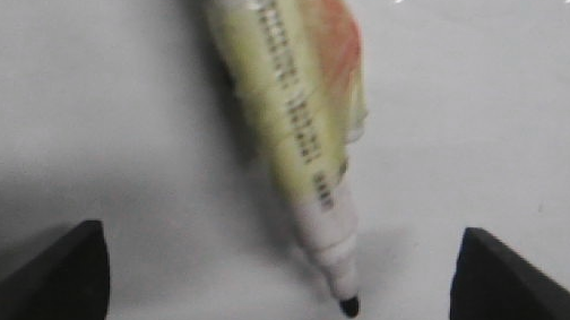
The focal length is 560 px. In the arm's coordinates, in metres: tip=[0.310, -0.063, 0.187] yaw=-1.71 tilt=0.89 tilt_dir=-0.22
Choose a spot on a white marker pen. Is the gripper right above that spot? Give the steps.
White marker pen: at (283, 98)
Spot straight below the gripper: (263, 302)
Gap right in the image ~ -0.003 m
Gap up in the image ~ 0.025 m
Image right, in the arm's axes = (cos(yaw), sin(yaw)) = (cos(-1.71), sin(-1.71)) = (-0.139, -0.990)
Image up, in the arm's axes = (-sin(yaw), cos(yaw)) = (0.990, -0.139)
Move = gap right * image right + gap up * image up = -0.003 * (-0.139, -0.990) + 0.025 * (0.990, -0.139) = (0.025, -0.001) m
Goal = tip + move = (0.310, -0.063) + (0.025, -0.001) = (0.335, -0.064) m
Distance to move = sqrt(0.025**2 + (-0.001)**2) = 0.025 m
Lined up (within 0.02 m)? 0.025 >= 0.02, so no
